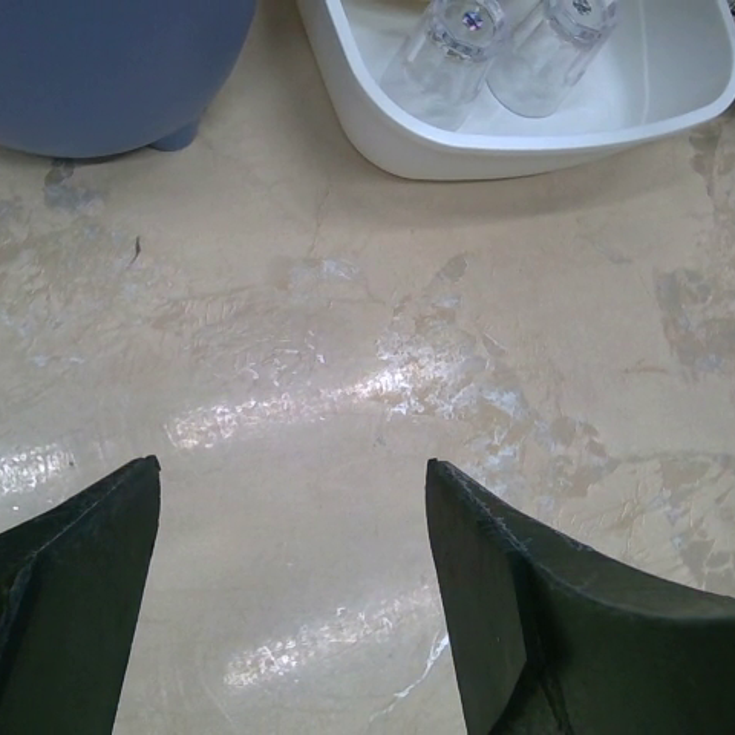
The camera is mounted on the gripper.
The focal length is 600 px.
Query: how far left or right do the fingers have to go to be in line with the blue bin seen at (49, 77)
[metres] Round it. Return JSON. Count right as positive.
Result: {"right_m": -0.10}
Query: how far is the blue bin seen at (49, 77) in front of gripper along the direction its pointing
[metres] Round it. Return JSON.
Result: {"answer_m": 0.18}
